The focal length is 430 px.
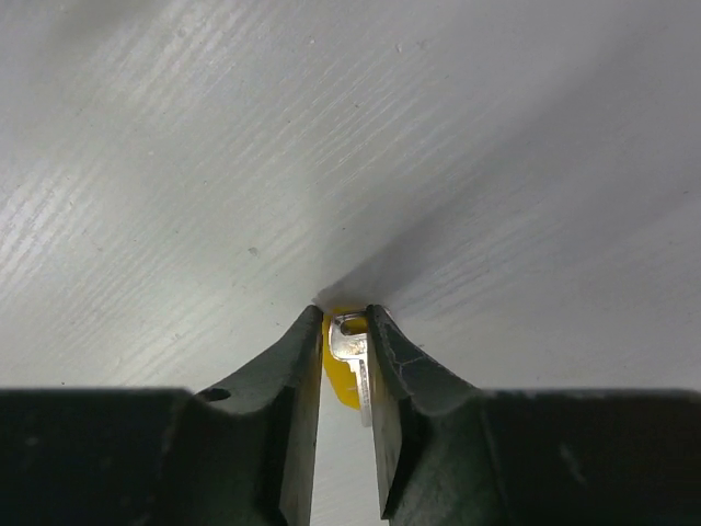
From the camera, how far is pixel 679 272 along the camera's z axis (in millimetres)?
137

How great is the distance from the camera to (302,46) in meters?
0.112

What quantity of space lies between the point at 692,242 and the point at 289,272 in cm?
12.9

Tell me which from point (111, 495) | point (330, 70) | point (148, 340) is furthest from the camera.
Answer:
point (148, 340)

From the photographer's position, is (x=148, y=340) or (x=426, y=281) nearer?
(x=426, y=281)

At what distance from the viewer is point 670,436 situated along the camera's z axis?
3.2 cm

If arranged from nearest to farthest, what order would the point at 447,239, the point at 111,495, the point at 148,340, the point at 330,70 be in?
the point at 111,495, the point at 330,70, the point at 447,239, the point at 148,340

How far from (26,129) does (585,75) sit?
0.531ft

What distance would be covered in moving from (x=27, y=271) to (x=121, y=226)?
1.84 inches

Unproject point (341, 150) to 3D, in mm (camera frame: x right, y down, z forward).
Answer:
(-3, -33, 126)

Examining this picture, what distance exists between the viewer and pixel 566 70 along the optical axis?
0.362 ft

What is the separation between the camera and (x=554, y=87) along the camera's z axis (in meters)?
0.113

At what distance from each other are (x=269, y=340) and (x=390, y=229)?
0.065m

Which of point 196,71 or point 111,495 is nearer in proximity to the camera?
point 111,495

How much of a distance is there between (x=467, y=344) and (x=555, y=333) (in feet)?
0.103

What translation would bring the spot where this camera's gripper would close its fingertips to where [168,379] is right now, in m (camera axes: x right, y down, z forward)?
(-0.075, 0.032, 0.031)

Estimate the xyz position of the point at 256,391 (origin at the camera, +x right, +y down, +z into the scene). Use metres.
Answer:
(-0.017, 0.023, 0.076)

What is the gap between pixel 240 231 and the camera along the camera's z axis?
14.2cm

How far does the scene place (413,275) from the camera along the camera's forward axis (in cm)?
14.5

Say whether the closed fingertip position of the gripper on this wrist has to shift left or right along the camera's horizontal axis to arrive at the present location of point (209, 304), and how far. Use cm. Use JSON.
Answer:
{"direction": "left", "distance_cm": 5.0}

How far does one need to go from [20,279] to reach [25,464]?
0.164m

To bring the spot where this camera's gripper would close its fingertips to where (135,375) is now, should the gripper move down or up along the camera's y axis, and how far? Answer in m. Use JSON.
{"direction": "down", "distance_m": 0.030}

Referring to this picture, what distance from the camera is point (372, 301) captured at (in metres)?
0.152

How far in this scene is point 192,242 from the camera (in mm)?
145

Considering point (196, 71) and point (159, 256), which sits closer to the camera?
point (196, 71)

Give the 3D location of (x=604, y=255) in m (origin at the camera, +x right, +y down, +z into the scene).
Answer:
(0.081, -0.003, 0.136)

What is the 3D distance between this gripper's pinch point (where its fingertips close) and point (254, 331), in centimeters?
3.8
